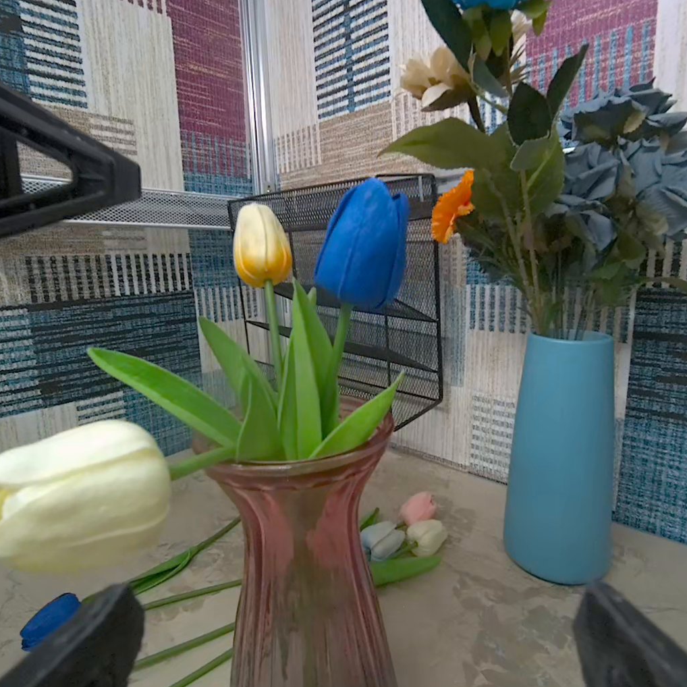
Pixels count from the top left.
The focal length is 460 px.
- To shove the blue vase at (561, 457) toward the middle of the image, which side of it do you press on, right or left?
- right
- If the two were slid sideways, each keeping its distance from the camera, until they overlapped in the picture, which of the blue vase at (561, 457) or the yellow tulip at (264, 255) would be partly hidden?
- the blue vase
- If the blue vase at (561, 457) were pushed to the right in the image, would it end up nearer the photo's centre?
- no
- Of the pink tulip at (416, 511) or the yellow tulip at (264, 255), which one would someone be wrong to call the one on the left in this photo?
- the pink tulip
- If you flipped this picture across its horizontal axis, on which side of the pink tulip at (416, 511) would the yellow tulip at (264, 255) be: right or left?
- left
